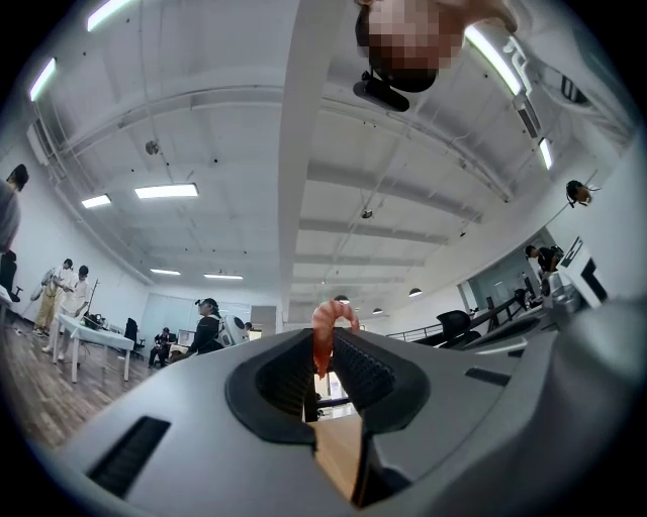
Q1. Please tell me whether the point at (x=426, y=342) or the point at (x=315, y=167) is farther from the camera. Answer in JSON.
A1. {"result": "point at (x=315, y=167)"}

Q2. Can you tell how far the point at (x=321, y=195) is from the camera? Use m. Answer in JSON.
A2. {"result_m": 3.16}

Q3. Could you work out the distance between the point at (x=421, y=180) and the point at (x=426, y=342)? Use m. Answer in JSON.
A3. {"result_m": 3.27}

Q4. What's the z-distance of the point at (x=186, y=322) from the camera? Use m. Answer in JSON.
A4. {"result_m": 3.95}

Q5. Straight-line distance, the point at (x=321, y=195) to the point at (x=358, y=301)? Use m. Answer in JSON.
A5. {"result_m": 6.79}

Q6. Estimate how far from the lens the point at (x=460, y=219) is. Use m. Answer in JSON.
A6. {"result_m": 3.97}

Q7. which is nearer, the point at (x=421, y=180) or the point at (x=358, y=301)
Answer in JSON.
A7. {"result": "point at (x=421, y=180)"}

